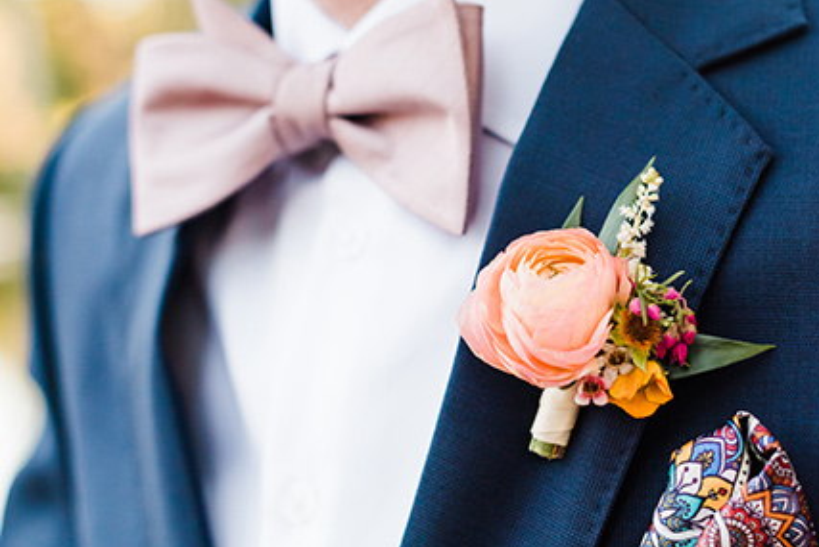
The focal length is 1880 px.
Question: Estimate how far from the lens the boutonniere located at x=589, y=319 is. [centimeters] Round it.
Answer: around 54 cm

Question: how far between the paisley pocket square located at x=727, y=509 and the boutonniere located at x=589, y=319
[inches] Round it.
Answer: around 3 in

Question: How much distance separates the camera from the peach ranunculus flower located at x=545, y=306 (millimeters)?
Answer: around 539 mm

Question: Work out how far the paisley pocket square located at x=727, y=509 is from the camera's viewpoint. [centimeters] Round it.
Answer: around 53 cm

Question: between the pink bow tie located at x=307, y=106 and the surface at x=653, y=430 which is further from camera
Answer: the pink bow tie located at x=307, y=106

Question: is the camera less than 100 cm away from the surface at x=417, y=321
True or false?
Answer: true

